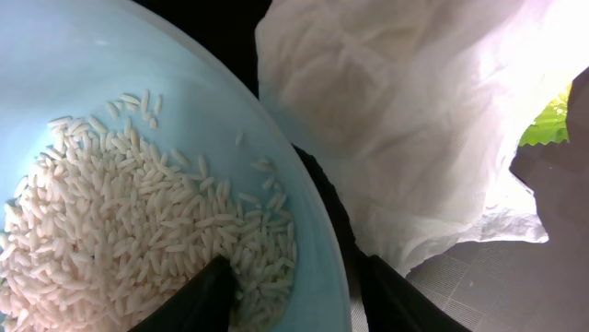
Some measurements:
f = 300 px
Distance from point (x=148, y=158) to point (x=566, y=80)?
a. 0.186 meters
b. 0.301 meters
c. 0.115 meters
c. 0.115 meters
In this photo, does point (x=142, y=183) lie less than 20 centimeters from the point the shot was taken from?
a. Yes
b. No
a. Yes
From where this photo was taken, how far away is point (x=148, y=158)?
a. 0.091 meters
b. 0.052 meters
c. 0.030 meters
a. 0.091 meters
